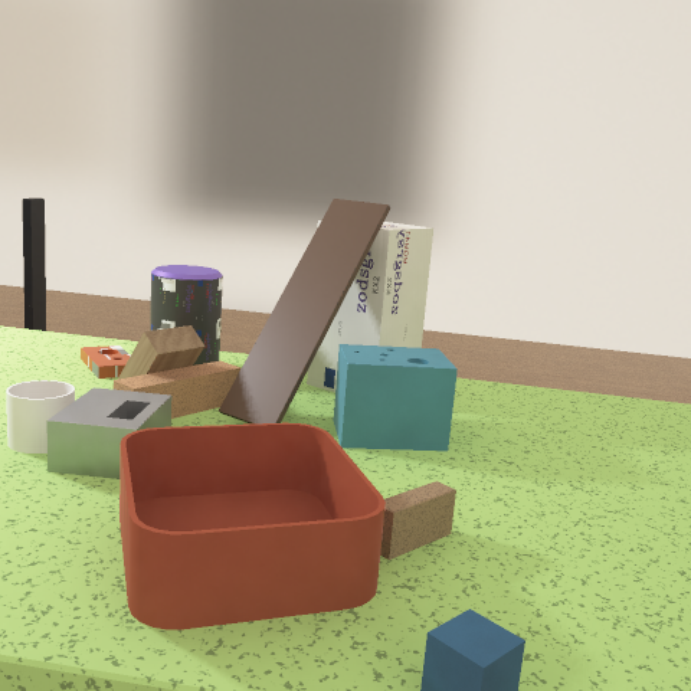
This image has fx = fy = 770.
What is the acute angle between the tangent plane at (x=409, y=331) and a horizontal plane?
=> 90°
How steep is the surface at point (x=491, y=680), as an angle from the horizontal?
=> 90°
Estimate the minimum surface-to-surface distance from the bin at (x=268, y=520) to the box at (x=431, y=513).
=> 0.9 cm
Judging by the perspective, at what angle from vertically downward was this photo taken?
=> 76°
